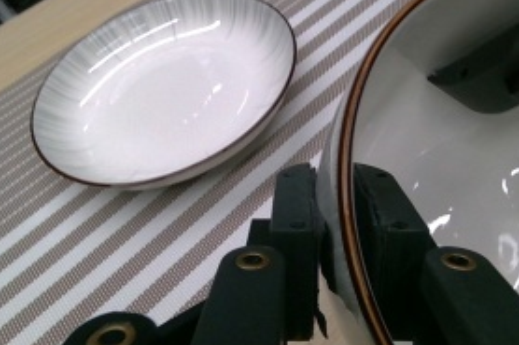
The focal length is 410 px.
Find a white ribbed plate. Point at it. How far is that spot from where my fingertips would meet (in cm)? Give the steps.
Where the fingertips would meet: pixel (331, 206), depth ≈ 11.4 cm
White ribbed plate: pixel (161, 96), depth ≈ 29.3 cm
Ahead = object depth − fingertip depth = 29.3 − 11.4 = 17.9 cm
Right of the fingertips ≈ -10.8 cm
Down from the fingertips ≈ -6.8 cm
Straight-line distance = √(ahead² + right² + down²) = √(17.9² + (-10.8)² + (-6.8)²) = 22.0 cm
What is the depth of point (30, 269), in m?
0.23
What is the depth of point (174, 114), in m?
0.28
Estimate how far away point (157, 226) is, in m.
0.24
